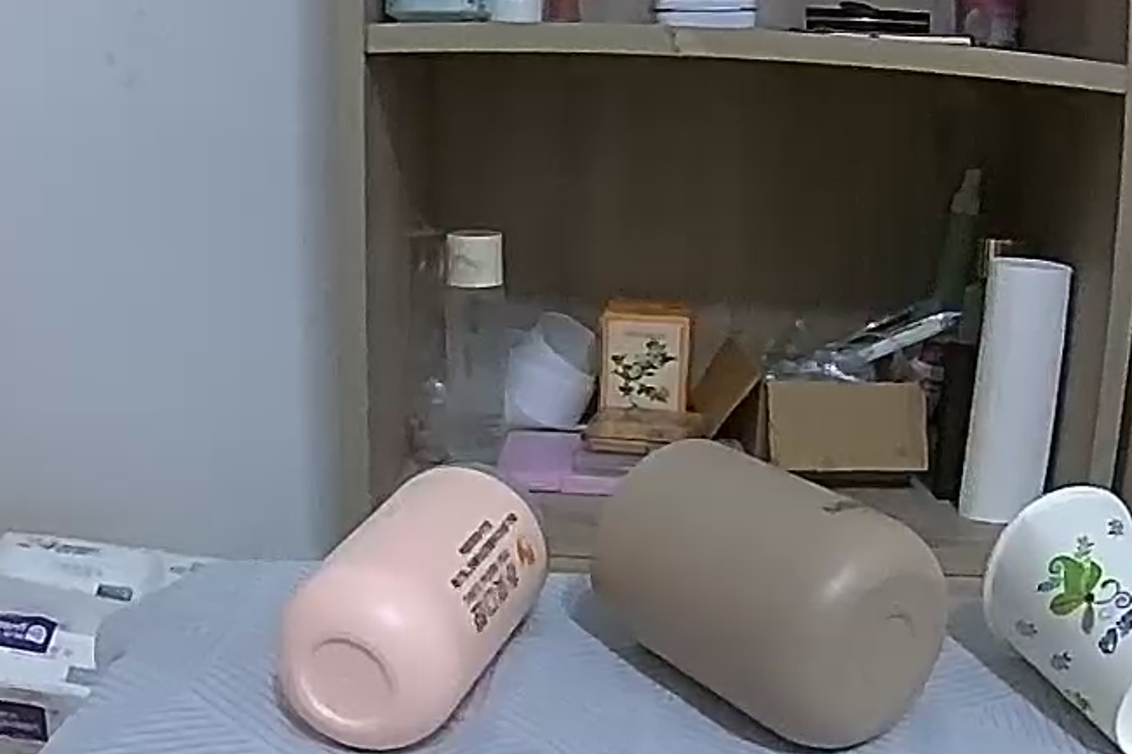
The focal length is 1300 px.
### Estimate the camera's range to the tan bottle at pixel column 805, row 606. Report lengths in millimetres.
Close to 370 millimetres.

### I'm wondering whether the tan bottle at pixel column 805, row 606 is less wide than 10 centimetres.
Yes

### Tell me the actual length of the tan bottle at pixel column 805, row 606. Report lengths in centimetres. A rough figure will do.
around 12 centimetres

